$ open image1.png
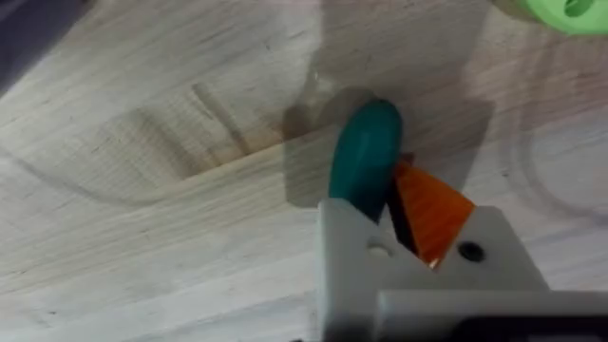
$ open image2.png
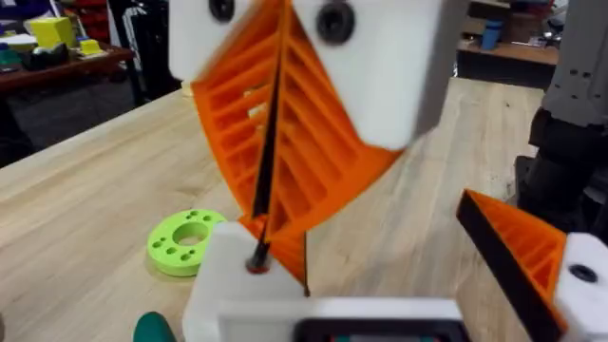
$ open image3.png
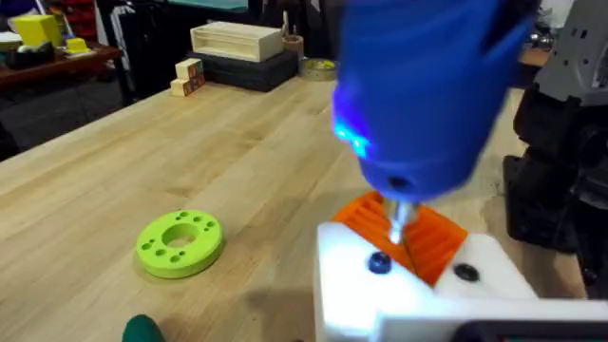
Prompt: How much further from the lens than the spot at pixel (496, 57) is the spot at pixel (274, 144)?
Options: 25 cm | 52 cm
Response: 52 cm

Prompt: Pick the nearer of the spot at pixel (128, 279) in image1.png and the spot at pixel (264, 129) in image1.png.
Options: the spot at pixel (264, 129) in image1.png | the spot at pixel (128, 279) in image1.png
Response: the spot at pixel (264, 129) in image1.png

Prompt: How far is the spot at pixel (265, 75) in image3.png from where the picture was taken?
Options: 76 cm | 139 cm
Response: 76 cm

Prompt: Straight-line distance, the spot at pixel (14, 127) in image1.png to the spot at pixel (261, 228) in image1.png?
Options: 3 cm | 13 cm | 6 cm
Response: 13 cm

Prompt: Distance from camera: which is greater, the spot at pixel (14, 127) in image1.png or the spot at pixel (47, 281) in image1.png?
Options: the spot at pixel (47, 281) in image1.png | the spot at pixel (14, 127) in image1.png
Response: the spot at pixel (47, 281) in image1.png

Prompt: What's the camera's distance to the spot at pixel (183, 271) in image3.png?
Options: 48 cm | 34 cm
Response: 34 cm

